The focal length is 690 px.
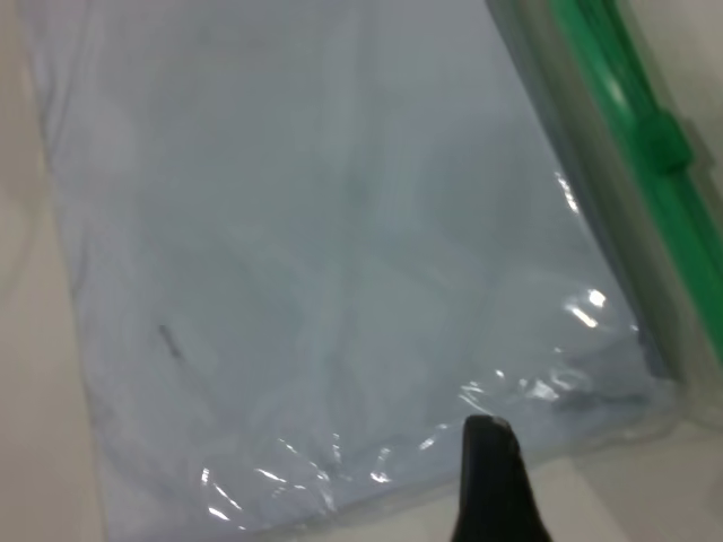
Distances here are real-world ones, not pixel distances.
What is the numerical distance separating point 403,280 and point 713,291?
0.075m

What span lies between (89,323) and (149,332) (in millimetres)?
43

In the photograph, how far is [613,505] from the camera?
0.152 metres

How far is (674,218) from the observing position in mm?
142

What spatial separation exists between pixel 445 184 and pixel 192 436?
0.441 feet

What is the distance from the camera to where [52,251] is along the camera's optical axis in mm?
308

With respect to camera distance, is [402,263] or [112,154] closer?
[402,263]

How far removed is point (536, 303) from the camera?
0.532 ft

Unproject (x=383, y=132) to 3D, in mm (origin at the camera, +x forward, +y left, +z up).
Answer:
(189, -8, 40)

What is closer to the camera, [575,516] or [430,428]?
[575,516]

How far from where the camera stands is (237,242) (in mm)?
228

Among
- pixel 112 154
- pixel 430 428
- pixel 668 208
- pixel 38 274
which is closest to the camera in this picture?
pixel 668 208

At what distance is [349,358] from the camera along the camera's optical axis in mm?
199

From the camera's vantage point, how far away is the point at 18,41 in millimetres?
323

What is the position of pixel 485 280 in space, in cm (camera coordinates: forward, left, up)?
(17.0, -3.2, -0.1)

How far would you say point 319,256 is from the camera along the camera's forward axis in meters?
0.205

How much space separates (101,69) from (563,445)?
22.7 centimetres

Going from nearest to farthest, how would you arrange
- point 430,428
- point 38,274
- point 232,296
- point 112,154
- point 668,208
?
point 668,208 → point 430,428 → point 232,296 → point 112,154 → point 38,274

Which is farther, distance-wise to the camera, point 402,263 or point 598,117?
point 402,263

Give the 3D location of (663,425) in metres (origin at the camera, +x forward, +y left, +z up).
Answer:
(0.145, -0.064, -0.031)

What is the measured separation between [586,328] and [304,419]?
94mm

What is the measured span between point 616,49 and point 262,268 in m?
0.121

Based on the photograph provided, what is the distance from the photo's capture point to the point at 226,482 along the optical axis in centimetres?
23.6
